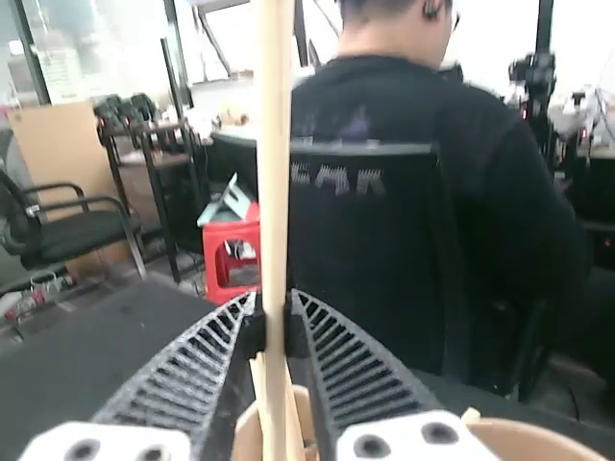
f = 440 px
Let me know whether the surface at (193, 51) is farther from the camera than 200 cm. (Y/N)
Y
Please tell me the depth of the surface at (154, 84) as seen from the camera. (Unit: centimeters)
314.8 cm
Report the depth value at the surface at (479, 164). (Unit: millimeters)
492 mm
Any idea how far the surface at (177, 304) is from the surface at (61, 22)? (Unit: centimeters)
289.8 cm
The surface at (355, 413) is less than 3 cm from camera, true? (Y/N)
N
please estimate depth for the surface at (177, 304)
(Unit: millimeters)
630 mm
